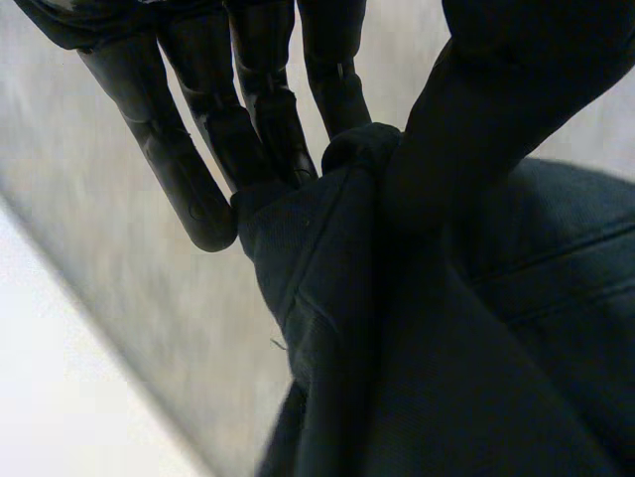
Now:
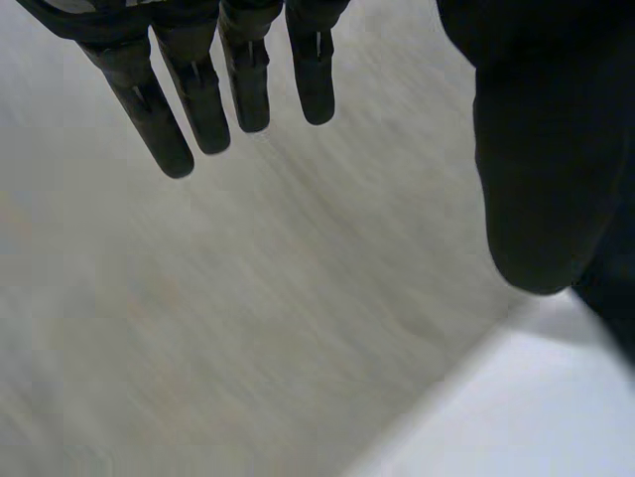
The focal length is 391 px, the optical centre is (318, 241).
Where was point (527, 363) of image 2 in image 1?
out of view
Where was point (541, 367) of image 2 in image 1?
out of view
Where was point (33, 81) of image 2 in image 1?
out of view
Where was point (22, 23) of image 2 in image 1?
out of view
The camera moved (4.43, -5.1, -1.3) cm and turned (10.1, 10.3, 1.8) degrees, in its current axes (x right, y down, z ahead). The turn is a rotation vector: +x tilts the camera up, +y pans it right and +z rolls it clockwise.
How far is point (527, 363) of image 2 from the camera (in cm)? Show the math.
In image 1: out of view, so can't triangulate
Depth by eye ≈ 56.1 cm
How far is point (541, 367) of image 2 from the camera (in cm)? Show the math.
In image 1: out of view, so can't triangulate
Depth by eye ≈ 53.7 cm
